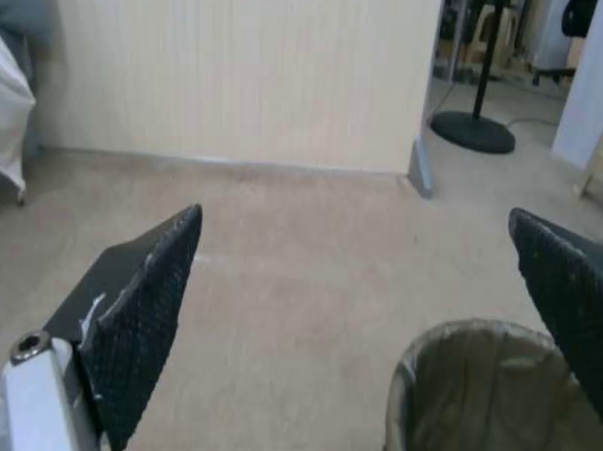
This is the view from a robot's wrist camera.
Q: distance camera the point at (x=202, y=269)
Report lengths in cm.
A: 80.6cm
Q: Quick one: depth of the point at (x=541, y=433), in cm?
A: 36.9cm
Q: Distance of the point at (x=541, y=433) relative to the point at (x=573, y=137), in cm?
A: 159.3cm
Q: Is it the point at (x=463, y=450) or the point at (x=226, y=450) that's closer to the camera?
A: The point at (x=463, y=450)
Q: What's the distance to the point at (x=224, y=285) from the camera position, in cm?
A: 77.6cm
